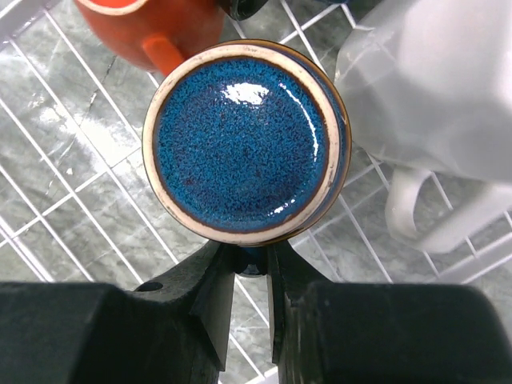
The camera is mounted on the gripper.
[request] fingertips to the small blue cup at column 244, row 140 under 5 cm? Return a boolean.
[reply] false
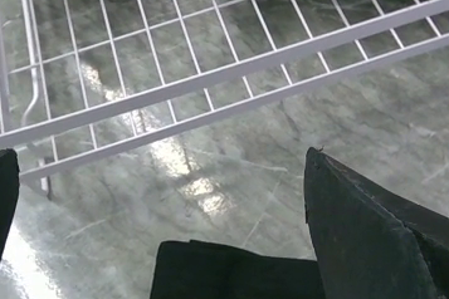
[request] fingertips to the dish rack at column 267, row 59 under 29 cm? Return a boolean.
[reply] true
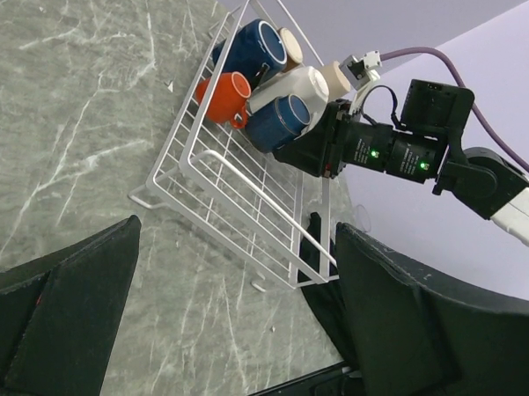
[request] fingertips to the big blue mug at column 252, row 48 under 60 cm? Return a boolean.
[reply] true
